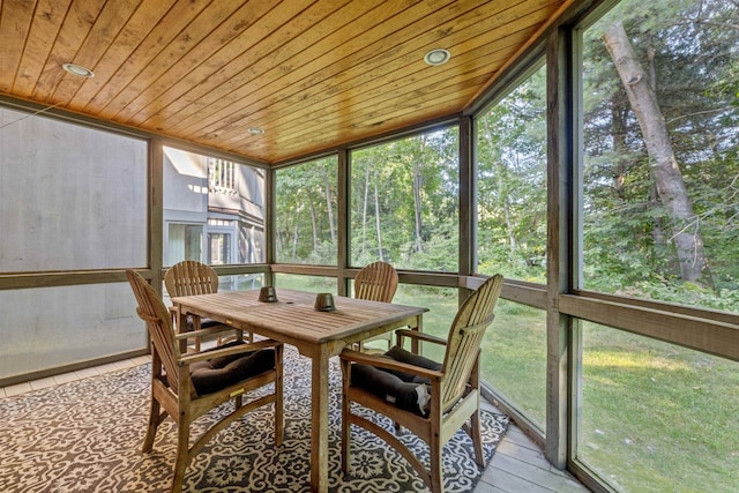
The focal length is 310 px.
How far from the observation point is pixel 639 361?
1456 millimetres

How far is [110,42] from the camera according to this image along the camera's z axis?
1.94 m

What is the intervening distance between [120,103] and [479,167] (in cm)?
336

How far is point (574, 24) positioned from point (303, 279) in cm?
392

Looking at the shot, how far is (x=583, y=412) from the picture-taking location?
5.81 feet

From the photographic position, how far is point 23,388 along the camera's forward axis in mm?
2791

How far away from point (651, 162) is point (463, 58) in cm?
133

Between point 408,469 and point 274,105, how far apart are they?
120 inches

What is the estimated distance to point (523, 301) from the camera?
2119 millimetres

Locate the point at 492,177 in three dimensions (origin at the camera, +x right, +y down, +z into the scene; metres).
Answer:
(1.05, -0.59, 2.62)

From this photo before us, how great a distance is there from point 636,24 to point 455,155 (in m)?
1.67

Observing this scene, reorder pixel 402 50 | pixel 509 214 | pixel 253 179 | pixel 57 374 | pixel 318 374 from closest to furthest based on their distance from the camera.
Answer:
pixel 318 374, pixel 402 50, pixel 509 214, pixel 57 374, pixel 253 179

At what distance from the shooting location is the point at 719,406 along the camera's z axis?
1175 millimetres

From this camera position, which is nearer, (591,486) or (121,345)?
(591,486)

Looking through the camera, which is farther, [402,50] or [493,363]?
[493,363]

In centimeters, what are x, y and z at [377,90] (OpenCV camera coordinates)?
(6, -132, 261)

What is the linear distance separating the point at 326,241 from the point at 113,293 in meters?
2.49

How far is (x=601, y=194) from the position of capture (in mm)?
1646

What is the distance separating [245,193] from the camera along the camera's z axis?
4828 mm

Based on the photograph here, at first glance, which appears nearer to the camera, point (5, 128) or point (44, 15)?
point (44, 15)

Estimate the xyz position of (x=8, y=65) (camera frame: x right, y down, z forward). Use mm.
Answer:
(-2567, -1290, 2191)

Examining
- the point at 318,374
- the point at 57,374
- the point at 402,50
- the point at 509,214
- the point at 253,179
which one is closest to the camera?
the point at 318,374

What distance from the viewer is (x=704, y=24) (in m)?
1.20
